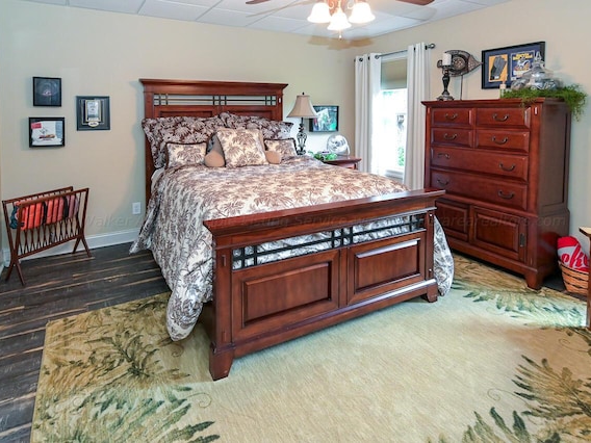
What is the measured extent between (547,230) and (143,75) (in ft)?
13.4

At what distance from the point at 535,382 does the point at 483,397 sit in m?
0.34

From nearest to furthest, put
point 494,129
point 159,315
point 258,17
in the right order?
point 159,315
point 494,129
point 258,17

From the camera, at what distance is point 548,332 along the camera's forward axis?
108 inches

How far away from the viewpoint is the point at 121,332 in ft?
9.20

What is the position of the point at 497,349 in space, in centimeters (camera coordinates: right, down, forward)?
(119, 75, 255)

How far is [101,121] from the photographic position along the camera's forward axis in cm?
437

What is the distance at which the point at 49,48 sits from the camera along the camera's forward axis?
4039 millimetres

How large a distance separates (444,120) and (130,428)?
3.60 m

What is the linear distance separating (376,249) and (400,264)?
27 cm

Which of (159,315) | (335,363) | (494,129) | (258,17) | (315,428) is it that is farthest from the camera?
(258,17)

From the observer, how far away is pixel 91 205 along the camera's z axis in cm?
448

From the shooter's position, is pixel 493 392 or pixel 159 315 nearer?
pixel 493 392

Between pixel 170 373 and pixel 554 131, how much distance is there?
10.9ft

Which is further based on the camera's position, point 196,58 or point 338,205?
point 196,58

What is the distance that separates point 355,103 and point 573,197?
306cm

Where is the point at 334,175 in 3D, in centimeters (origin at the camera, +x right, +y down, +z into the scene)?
(30, -36, 339)

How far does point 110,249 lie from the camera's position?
452 centimetres

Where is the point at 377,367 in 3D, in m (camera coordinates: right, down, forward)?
(0.45, 0.80, 2.39)

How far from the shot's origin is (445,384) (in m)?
2.23

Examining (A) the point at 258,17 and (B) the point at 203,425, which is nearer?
(B) the point at 203,425

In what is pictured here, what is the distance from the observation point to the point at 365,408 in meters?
2.06

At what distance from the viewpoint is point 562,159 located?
3.58m
